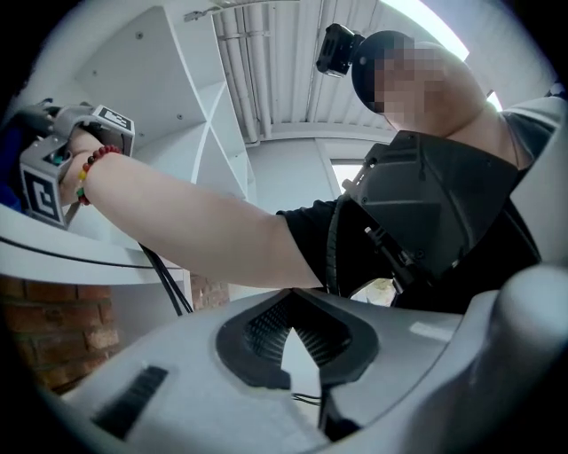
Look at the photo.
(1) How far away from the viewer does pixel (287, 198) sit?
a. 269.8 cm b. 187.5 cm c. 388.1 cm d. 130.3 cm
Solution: d
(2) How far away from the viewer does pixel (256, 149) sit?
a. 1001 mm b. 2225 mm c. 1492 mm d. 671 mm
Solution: c
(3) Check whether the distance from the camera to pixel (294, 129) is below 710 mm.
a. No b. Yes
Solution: a
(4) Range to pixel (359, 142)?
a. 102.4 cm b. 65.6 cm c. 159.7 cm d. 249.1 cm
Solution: c
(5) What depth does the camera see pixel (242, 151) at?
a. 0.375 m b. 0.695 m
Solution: b
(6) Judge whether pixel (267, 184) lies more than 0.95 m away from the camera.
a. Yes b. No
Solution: a
